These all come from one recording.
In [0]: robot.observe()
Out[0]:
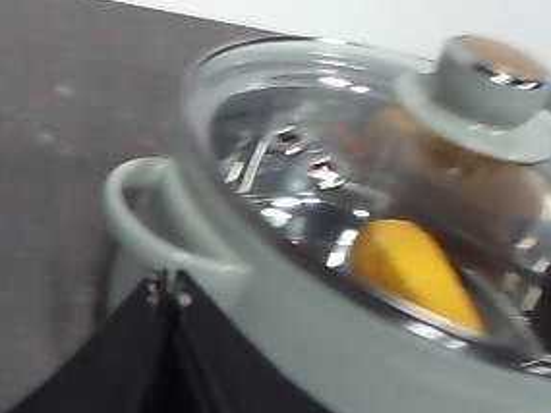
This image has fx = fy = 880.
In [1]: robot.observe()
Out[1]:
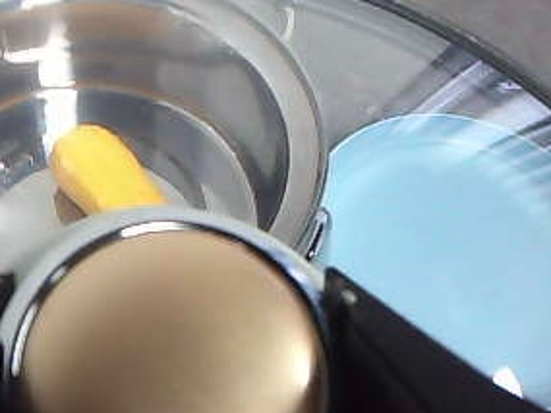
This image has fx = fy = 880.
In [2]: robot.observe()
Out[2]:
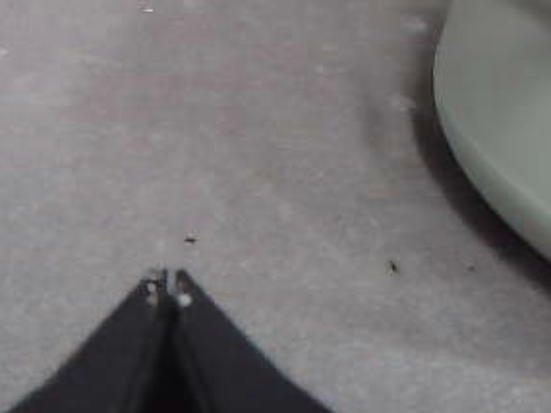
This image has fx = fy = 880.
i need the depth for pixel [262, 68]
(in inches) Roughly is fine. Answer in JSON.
{"estimate_in": 17}
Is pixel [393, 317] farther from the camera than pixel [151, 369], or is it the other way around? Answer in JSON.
{"estimate": "pixel [393, 317]"}
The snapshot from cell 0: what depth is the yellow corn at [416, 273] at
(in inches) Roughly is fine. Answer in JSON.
{"estimate_in": 17}
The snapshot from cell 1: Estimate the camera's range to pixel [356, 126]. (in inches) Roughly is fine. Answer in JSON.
{"estimate_in": 23}
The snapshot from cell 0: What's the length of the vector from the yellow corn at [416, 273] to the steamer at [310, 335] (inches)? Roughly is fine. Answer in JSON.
{"estimate_in": 5}
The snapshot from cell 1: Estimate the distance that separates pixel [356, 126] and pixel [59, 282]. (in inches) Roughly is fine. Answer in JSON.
{"estimate_in": 19}
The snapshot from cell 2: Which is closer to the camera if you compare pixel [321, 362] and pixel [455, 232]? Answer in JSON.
{"estimate": "pixel [321, 362]"}
